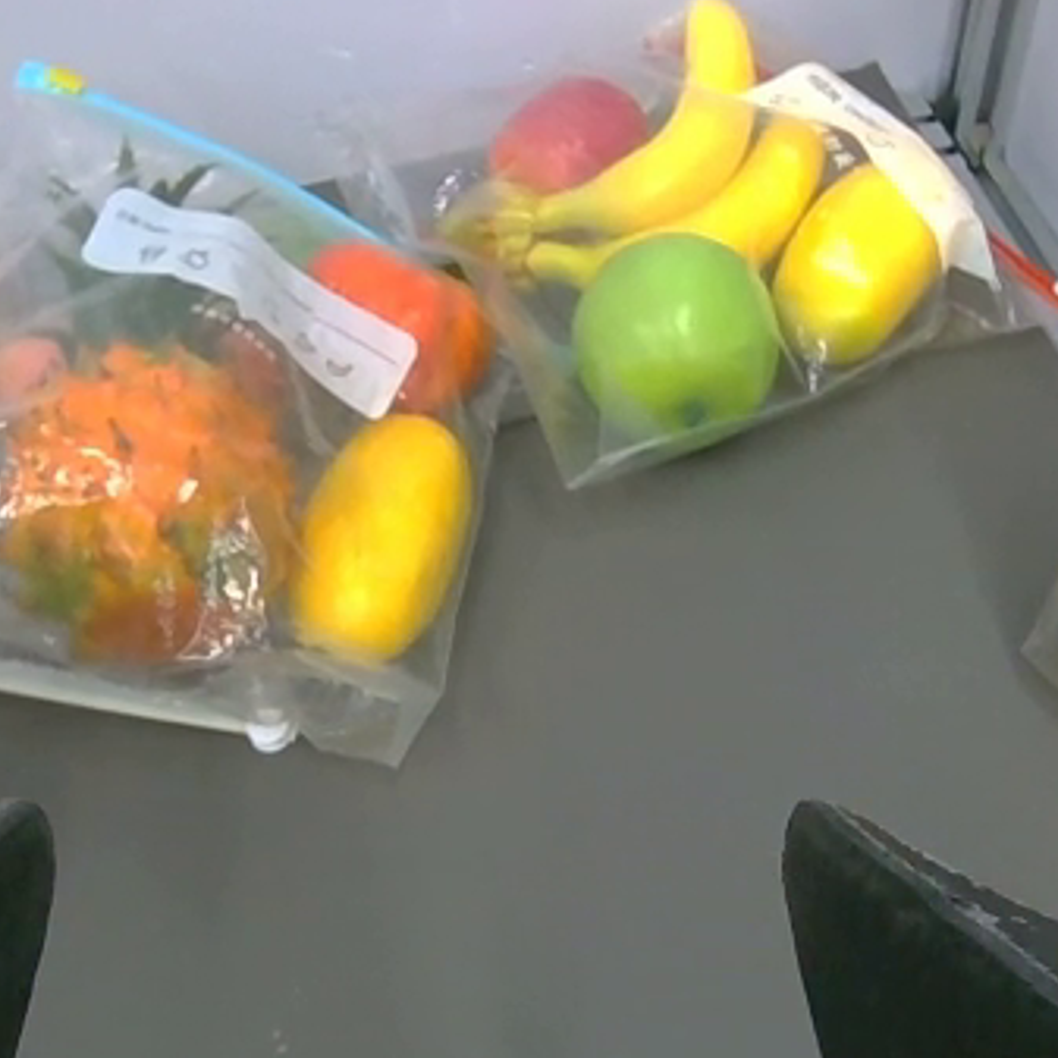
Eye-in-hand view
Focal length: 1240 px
**Question:** If the camera wanted to lean toward the long banana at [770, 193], which way would it lean, left or right?
**Answer:** Right

**Question:** Would cropping away the right half of the photo leave the long banana in it?
**Answer:** No

